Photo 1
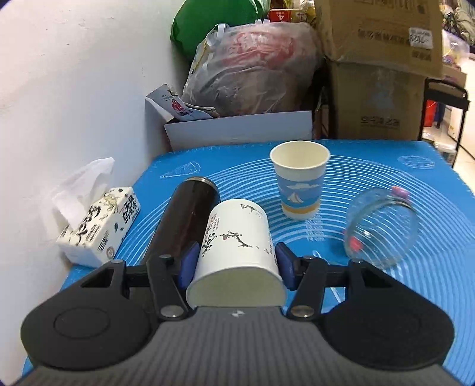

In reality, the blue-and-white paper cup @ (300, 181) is 5.7 cm wide.
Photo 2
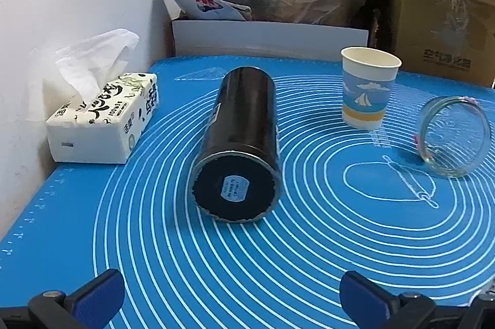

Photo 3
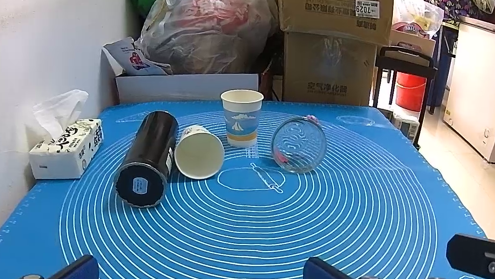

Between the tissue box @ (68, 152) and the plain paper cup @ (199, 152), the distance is 20.0 cm.
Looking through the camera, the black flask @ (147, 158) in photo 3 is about 38.1 cm away.
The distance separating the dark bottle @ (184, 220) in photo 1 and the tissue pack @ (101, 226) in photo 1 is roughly 13.1 cm.
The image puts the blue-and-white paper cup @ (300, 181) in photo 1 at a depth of 24.0 cm.
